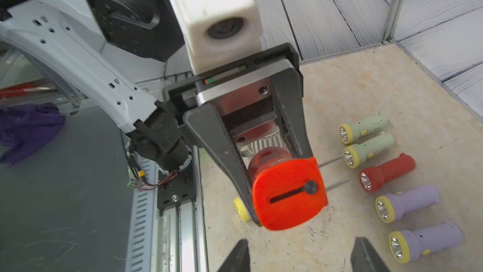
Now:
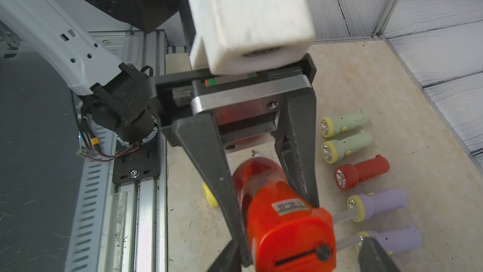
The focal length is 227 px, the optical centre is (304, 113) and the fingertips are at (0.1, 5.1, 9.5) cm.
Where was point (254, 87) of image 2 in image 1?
[244, 76]
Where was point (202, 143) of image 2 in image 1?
[207, 126]
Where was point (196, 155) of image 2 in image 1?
[204, 137]
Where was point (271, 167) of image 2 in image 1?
[278, 150]
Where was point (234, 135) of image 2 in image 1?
[241, 128]
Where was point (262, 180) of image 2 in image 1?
[269, 158]
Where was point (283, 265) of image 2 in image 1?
[277, 201]
